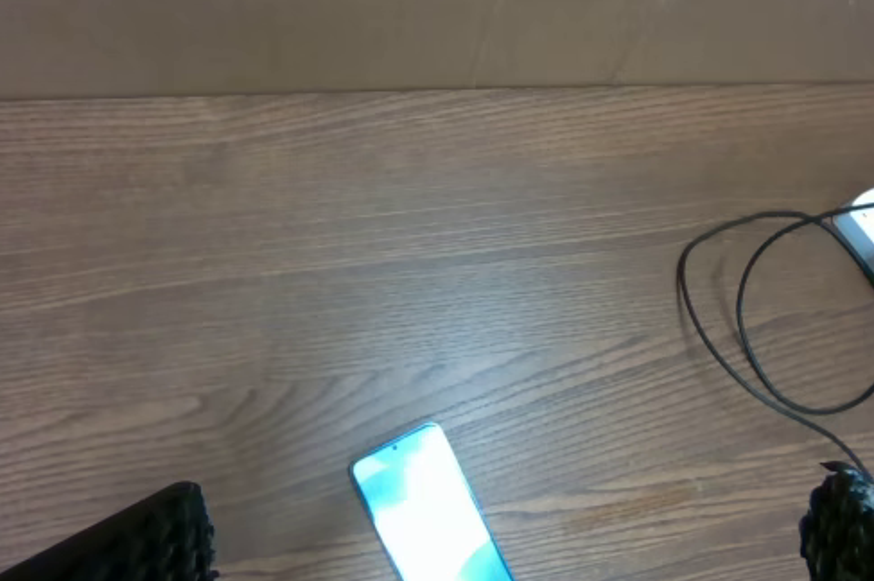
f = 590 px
The phone lies roughly 14.6in from the fingertips.
